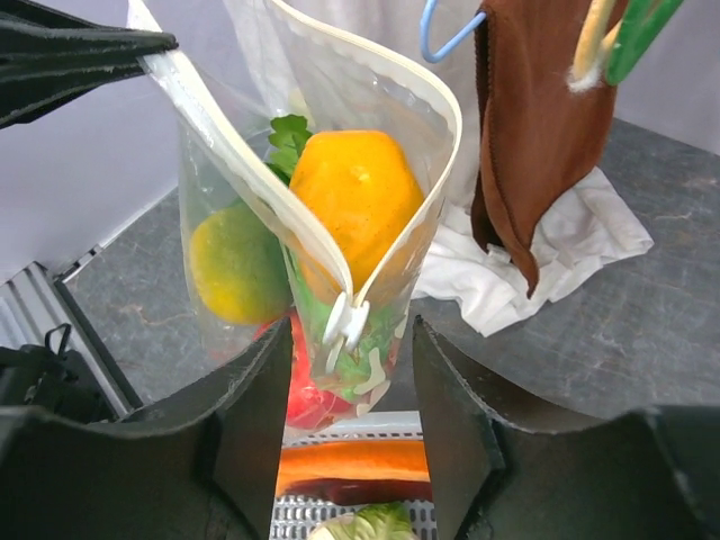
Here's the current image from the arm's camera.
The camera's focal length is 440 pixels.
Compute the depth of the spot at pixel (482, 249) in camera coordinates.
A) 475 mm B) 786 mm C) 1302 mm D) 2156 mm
A) 475 mm
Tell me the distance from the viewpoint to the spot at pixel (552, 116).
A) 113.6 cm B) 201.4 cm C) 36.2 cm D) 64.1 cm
C) 36.2 cm
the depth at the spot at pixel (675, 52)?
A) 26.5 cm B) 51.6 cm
B) 51.6 cm
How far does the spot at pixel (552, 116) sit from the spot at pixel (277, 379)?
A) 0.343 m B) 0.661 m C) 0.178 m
A) 0.343 m
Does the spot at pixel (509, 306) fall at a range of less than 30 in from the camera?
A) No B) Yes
B) Yes
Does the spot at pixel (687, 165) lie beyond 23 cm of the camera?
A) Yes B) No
A) Yes
